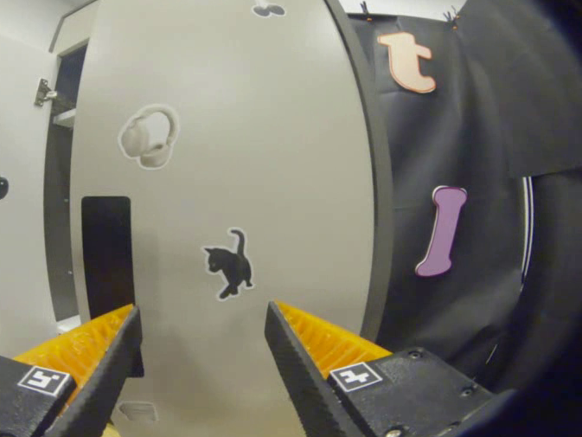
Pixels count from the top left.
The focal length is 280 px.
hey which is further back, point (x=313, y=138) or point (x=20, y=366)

Of point (x=313, y=138) and point (x=20, y=366), the more distant from the viewpoint is point (x=313, y=138).

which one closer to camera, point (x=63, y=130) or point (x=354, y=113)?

Comparing how far point (x=63, y=130) and point (x=354, y=113) are from the camera, the nearer is point (x=354, y=113).

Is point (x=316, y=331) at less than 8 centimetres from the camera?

no

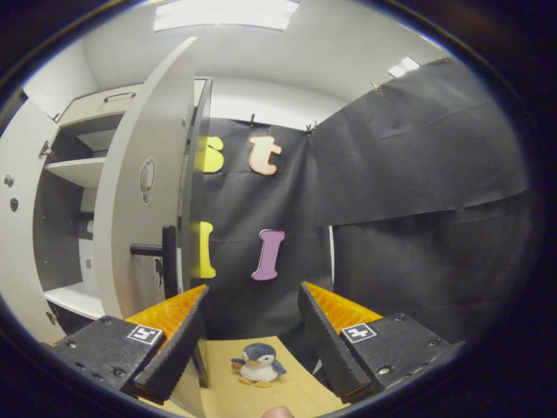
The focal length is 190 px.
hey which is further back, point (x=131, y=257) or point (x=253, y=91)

Of point (x=131, y=257) and point (x=253, y=91), the more distant from the viewpoint is point (x=253, y=91).

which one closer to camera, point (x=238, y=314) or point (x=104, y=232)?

Comparing how far point (x=238, y=314) and point (x=104, y=232) are from the camera, the nearer is point (x=104, y=232).

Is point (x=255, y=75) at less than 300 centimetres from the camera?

yes

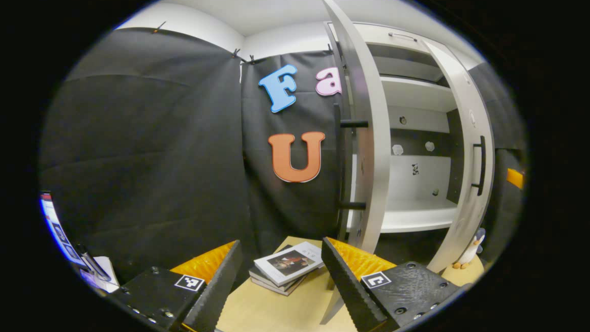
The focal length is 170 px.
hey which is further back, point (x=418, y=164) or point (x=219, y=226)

Of point (x=418, y=164) and point (x=219, y=226), the more distant from the viewpoint is point (x=219, y=226).

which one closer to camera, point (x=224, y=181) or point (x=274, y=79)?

Comparing how far point (x=224, y=181) and point (x=274, y=79) are from the camera, the nearer is point (x=224, y=181).

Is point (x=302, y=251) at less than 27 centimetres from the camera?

no

